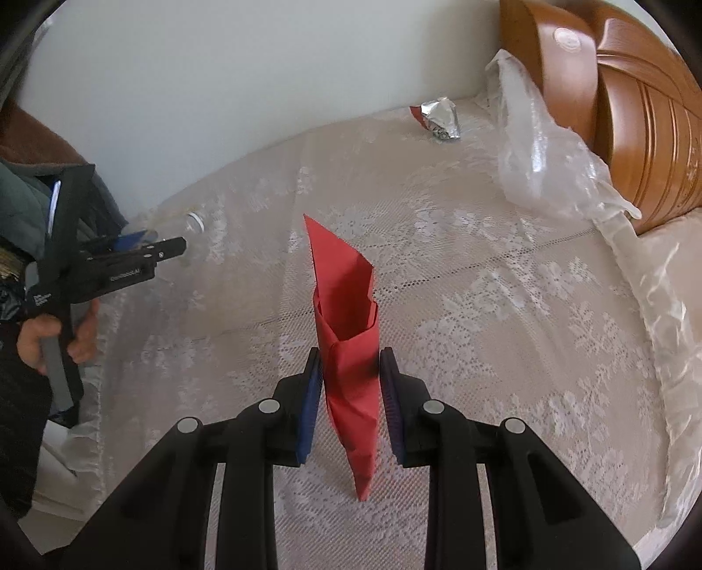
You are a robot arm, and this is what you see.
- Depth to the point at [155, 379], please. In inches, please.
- Looks like 8 inches.
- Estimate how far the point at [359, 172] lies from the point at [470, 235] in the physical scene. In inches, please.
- Around 5 inches, point to point.
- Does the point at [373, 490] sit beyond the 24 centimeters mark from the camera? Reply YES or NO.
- NO
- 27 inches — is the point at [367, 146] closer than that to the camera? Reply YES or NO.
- YES
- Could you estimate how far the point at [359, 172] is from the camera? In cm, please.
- The camera is 27 centimeters from the point at [359, 172].
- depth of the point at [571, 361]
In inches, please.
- Maybe 5 inches.
